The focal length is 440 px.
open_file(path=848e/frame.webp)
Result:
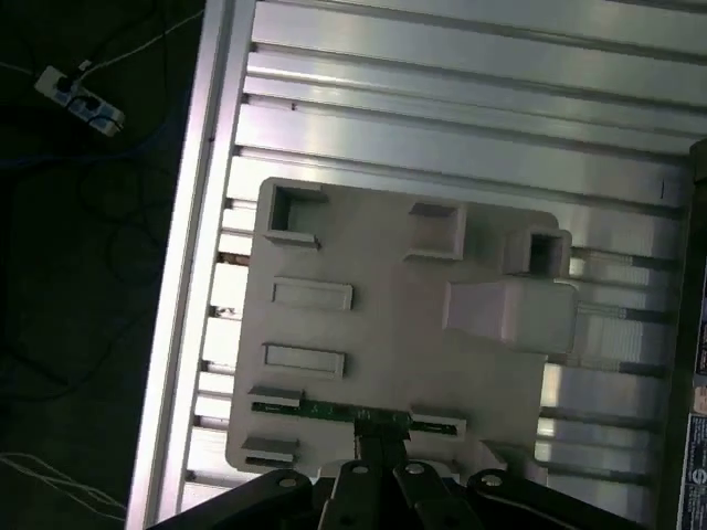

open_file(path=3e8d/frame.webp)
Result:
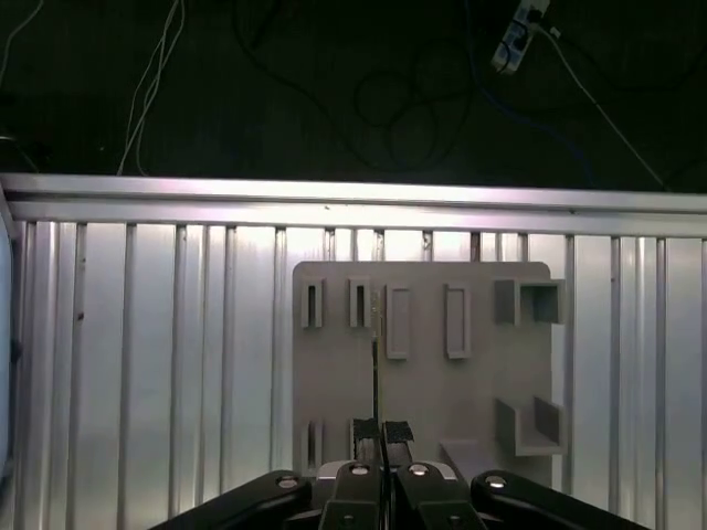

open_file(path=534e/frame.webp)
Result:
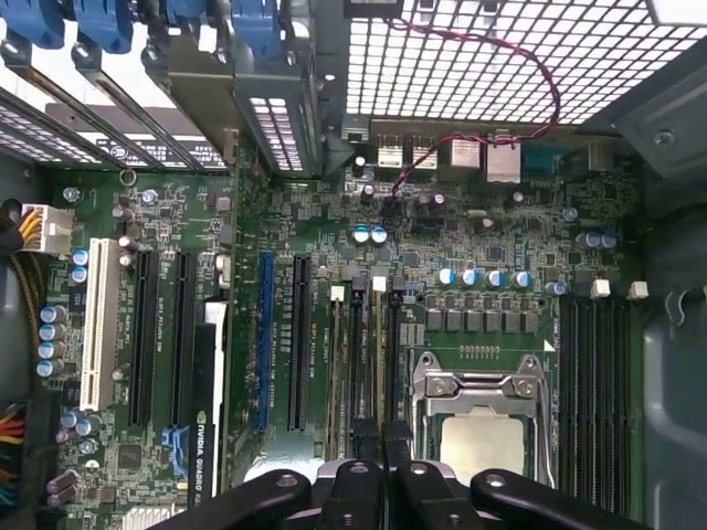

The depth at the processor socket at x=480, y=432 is 8.8 in.
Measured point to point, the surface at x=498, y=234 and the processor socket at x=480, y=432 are 4.1 in apart.
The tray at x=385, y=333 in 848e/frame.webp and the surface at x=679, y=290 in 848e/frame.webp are 8.2 in apart.
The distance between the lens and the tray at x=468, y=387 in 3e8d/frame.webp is 13.7 in.
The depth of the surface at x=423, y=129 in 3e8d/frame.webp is 47.3 in.
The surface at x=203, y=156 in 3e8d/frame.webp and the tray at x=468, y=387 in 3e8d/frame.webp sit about 41.3 in from each other.
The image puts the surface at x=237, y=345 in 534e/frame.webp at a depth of 6.7 in.
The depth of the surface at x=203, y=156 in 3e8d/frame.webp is 46.4 in.
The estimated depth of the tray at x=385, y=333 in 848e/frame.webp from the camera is 12.2 in.
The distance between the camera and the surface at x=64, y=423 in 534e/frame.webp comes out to 8.5 in.
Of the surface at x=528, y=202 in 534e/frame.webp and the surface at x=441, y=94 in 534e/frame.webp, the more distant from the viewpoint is the surface at x=528, y=202 in 534e/frame.webp.
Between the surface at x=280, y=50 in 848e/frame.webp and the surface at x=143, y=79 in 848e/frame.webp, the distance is 40.6 in.
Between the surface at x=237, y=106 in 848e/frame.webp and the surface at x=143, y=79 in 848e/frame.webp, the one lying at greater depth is the surface at x=143, y=79 in 848e/frame.webp.
